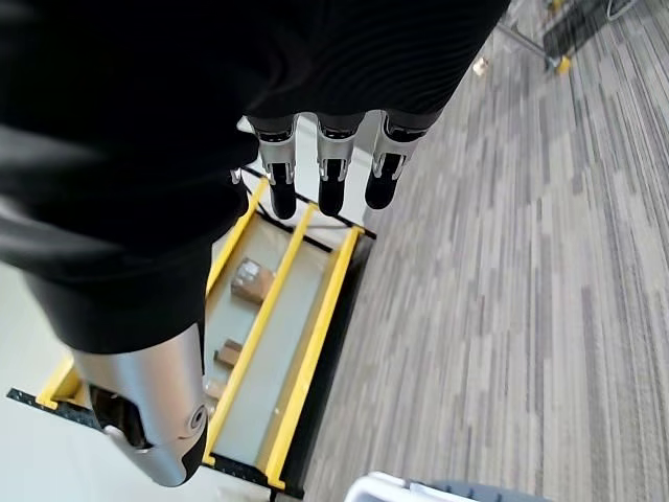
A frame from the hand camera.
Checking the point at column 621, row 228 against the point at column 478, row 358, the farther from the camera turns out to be the point at column 478, row 358.
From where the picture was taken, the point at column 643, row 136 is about 696 millimetres away.
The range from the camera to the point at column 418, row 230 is 1516 millimetres.
